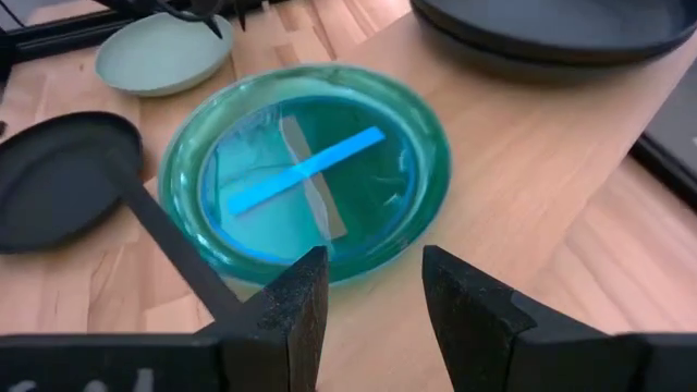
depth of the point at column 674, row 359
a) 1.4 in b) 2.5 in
a
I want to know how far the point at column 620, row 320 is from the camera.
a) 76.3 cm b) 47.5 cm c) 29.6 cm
c
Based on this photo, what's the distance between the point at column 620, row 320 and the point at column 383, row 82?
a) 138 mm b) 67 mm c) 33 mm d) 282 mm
d
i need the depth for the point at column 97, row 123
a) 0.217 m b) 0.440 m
b
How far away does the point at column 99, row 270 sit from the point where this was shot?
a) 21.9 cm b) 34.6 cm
b
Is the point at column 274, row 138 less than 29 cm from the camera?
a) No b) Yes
b
